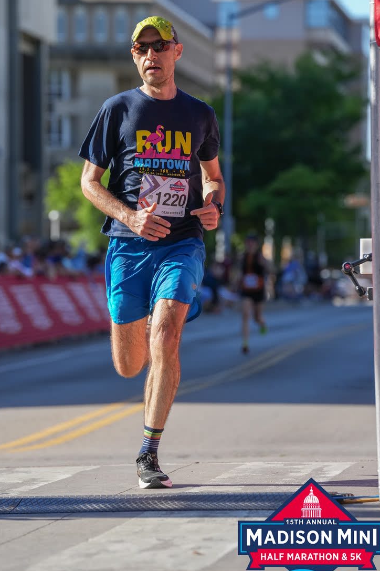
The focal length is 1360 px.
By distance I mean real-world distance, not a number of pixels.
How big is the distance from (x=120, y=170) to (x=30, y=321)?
16.9 m

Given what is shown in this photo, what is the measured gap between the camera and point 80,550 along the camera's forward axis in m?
4.85

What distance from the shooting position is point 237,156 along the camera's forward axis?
64788 mm

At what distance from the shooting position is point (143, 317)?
6840mm

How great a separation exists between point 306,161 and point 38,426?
172 ft

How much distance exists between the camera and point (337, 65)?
65.5 metres

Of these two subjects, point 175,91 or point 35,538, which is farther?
point 175,91

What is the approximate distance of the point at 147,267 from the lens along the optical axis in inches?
267

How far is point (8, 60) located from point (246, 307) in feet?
85.4

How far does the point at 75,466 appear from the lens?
7.80 metres

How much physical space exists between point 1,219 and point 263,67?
24496mm

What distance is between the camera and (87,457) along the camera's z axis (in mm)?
9637

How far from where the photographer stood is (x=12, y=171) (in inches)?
1815

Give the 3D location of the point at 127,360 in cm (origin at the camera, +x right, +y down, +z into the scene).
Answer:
(-32, 38, 684)

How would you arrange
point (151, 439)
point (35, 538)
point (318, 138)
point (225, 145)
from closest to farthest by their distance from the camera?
1. point (35, 538)
2. point (151, 439)
3. point (225, 145)
4. point (318, 138)

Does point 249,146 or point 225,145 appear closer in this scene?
point 225,145

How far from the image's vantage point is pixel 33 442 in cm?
1081

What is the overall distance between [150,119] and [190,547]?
8.70ft

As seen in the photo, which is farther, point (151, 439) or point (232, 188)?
point (232, 188)

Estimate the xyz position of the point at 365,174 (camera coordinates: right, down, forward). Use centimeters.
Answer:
(828, -526, 6426)

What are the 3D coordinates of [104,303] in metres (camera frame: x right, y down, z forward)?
(-1.77, 0.38, 27.96)

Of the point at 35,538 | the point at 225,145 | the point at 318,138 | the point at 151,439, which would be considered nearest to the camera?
the point at 35,538

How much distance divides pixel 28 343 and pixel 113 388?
26.1 ft
